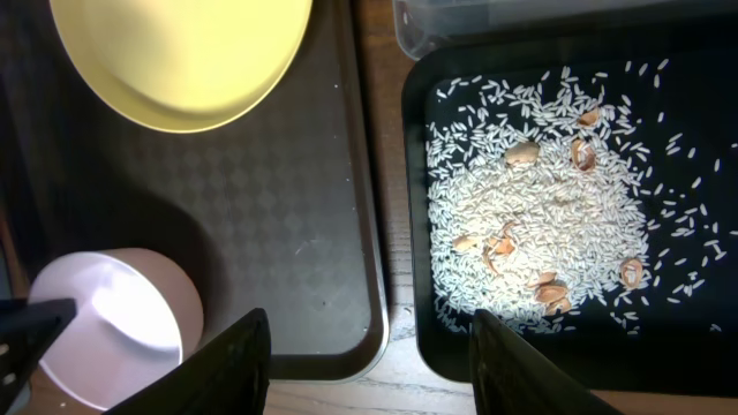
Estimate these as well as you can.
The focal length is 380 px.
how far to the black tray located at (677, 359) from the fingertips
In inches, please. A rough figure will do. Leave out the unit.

9

